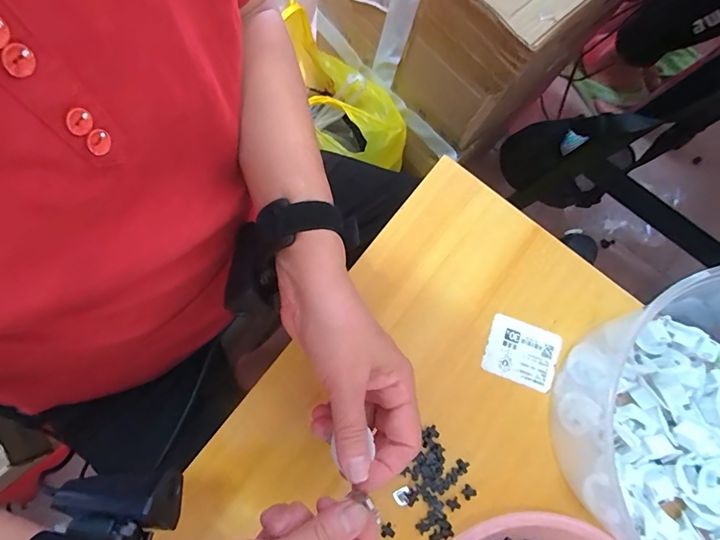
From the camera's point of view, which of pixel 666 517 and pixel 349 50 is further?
pixel 349 50

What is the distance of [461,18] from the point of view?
19.09 inches

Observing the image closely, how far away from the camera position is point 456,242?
14.70 inches

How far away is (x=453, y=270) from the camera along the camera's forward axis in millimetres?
369

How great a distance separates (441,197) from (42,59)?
0.296 m

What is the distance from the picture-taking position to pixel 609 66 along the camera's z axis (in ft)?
3.032

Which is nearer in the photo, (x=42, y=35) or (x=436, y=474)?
(x=42, y=35)

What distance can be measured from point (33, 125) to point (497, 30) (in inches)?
17.86

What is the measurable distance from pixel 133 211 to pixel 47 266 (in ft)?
0.179

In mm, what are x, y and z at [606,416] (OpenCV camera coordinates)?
(191, 115, 346)

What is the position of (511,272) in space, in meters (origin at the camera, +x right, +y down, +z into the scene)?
(0.129, 0.002, 0.372)

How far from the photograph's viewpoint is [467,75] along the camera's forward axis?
1.779 ft

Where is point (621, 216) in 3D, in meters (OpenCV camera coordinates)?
(0.514, -0.107, 0.879)

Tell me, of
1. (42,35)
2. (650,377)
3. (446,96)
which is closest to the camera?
(42,35)

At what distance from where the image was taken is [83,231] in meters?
0.216

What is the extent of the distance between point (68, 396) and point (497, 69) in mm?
557

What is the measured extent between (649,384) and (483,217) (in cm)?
18.1

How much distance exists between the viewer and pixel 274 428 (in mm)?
328

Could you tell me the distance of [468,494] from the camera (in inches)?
13.04

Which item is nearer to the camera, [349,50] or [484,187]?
[484,187]

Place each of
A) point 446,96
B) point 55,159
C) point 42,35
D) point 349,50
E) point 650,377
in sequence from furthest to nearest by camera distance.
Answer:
point 349,50
point 446,96
point 650,377
point 55,159
point 42,35

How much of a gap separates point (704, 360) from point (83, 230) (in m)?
0.463

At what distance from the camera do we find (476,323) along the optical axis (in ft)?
1.188
